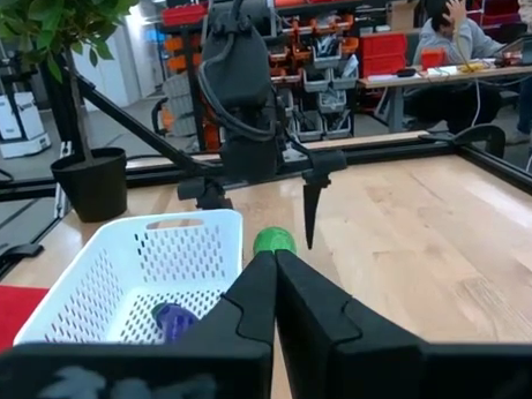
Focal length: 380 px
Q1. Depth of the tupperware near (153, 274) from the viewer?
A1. 38.1cm

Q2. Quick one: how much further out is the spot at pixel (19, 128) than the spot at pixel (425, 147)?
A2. 262.4cm

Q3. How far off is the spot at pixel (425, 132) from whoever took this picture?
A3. 78.7cm

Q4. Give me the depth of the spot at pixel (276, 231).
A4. 40.3cm

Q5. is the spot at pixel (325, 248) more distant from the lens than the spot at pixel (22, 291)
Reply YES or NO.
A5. YES

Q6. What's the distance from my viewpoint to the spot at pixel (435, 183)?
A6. 58.5cm

